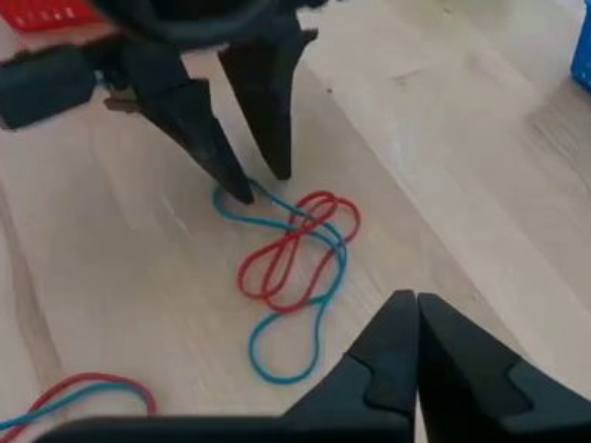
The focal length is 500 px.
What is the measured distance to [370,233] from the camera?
26.6 centimetres

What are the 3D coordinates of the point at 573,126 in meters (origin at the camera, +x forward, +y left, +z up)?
(0.316, -0.190, 0.065)

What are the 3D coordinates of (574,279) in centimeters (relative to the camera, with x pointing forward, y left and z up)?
(25.3, -15.3, -3.2)

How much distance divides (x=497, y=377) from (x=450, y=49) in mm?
336

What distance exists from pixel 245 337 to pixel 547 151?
0.22m

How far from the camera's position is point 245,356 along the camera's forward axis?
0.23 m

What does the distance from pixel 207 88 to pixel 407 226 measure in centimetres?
12.4

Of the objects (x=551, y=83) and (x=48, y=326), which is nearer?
(x=48, y=326)

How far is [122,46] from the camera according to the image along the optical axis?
209mm

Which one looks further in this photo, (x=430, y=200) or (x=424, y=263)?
(x=430, y=200)

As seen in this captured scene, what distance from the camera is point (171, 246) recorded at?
260 millimetres

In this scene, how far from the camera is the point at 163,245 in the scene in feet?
0.85

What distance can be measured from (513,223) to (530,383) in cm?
23.0

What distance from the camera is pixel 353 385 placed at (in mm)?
64

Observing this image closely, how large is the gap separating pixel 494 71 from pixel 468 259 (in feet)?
0.53

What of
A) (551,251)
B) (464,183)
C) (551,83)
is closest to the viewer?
(551,251)

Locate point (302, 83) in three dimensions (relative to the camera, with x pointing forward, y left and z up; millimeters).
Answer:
(328, -6, 90)

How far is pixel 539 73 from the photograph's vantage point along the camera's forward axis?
34.5 cm

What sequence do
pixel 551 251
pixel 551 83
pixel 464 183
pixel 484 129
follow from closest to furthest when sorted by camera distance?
pixel 551 251
pixel 464 183
pixel 484 129
pixel 551 83

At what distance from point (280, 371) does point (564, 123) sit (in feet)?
0.82

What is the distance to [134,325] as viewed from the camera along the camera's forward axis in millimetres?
238

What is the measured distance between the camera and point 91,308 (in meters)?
0.24
